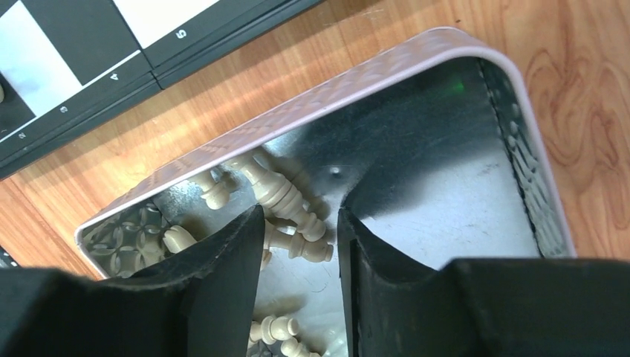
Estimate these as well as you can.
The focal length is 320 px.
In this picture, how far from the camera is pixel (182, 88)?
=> about 5.7 inches
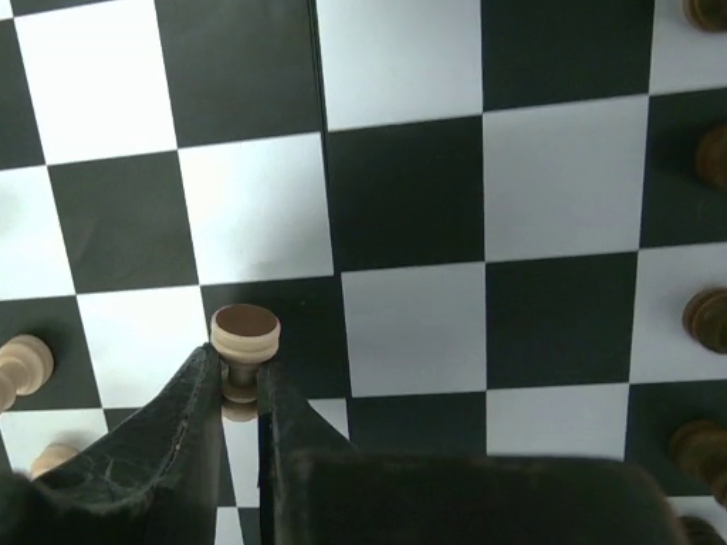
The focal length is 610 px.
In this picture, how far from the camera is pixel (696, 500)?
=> about 7.0 inches
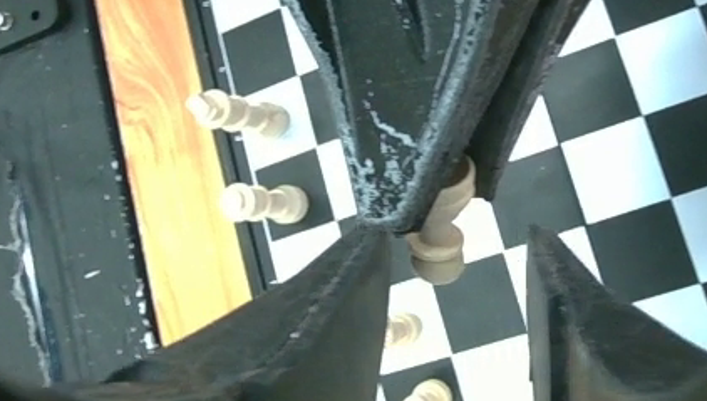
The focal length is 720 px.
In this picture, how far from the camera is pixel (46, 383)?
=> about 16.6 inches
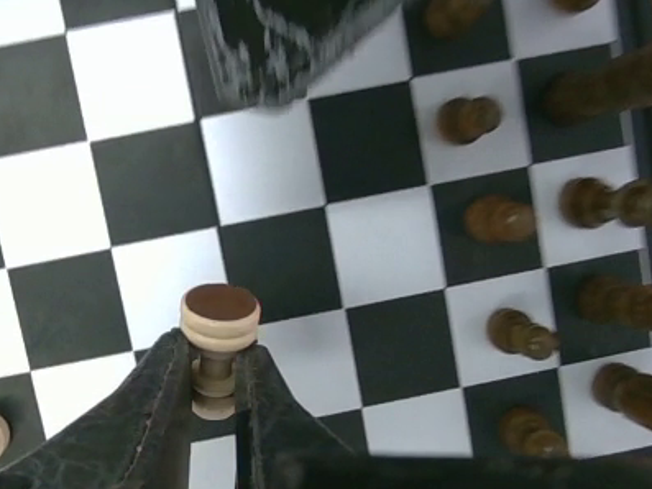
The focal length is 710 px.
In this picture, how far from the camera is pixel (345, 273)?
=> about 9.5 inches
